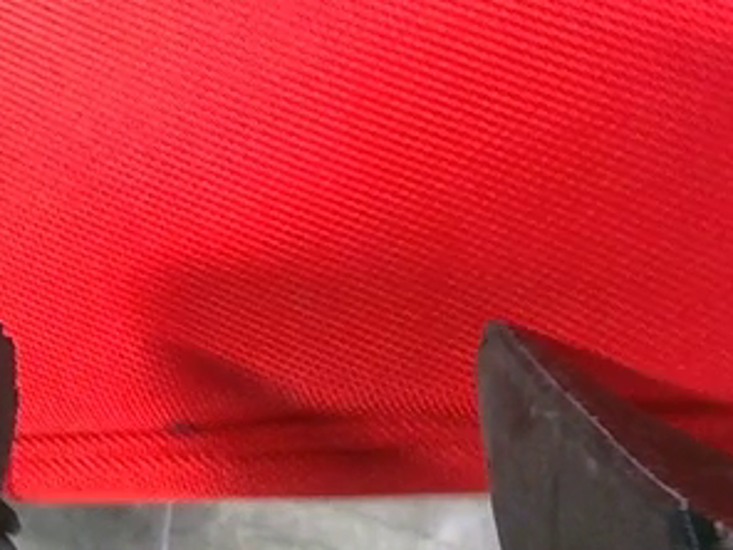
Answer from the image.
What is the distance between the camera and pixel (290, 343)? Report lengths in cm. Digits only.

17.2

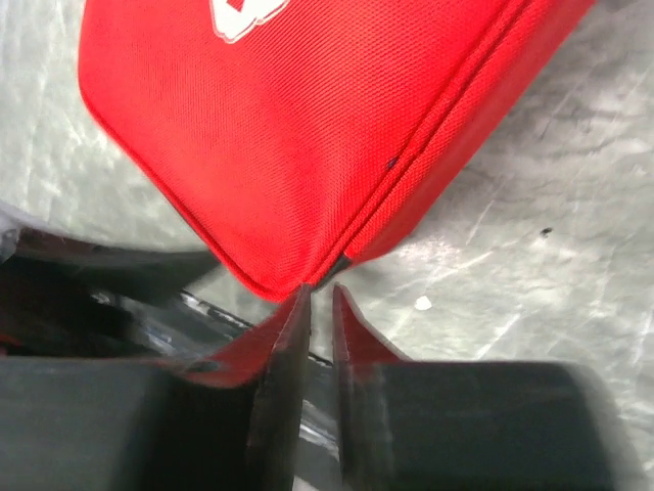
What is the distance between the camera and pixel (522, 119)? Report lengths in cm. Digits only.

21.9

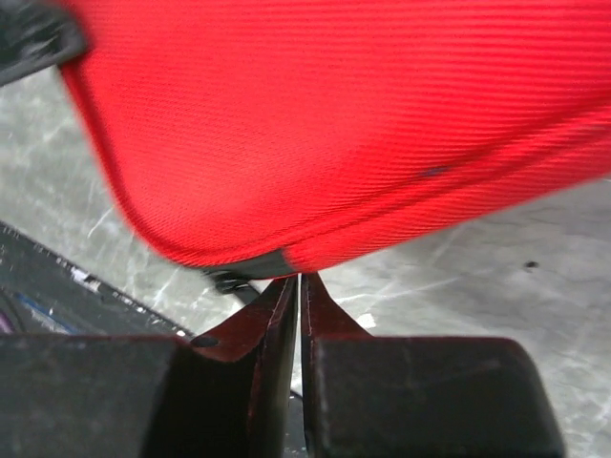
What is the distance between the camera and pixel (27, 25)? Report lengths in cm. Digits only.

11.0

